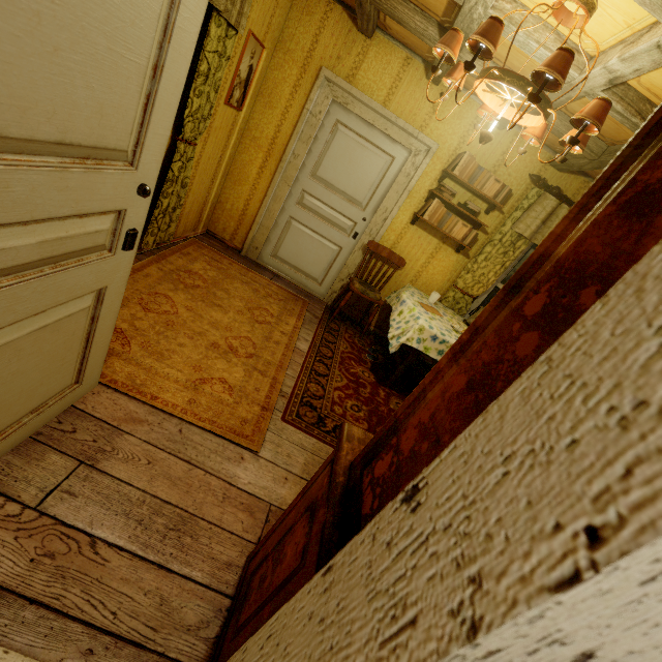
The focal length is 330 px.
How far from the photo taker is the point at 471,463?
44 centimetres

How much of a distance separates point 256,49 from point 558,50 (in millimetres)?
2929

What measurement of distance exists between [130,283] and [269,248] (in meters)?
2.11

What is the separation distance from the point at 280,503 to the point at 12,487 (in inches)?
47.7

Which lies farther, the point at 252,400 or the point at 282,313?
the point at 282,313

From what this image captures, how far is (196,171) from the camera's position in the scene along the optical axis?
344cm

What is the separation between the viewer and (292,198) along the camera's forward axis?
4.26m

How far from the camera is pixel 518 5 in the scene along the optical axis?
1.96 metres

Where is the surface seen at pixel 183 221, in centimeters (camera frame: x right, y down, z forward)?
(-168, -125, 378)

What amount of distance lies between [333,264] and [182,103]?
7.97ft

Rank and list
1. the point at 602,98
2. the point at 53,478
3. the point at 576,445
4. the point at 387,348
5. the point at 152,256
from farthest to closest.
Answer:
the point at 387,348, the point at 152,256, the point at 602,98, the point at 53,478, the point at 576,445

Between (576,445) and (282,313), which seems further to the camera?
(282,313)

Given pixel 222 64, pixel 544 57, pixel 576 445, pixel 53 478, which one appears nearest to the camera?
pixel 576 445

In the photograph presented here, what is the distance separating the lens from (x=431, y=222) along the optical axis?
392cm

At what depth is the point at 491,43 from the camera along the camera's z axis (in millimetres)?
1528

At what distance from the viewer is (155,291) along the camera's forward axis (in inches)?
113

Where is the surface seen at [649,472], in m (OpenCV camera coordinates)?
(0.25, 0.11, 0.26)

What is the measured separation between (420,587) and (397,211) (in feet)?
13.8

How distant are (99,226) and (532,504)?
1.48 meters

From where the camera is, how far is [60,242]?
1.08 m

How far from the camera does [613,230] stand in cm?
55

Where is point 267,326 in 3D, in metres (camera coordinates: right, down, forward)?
(-0.65, -0.05, 3.37)

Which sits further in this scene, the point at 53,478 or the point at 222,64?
the point at 222,64
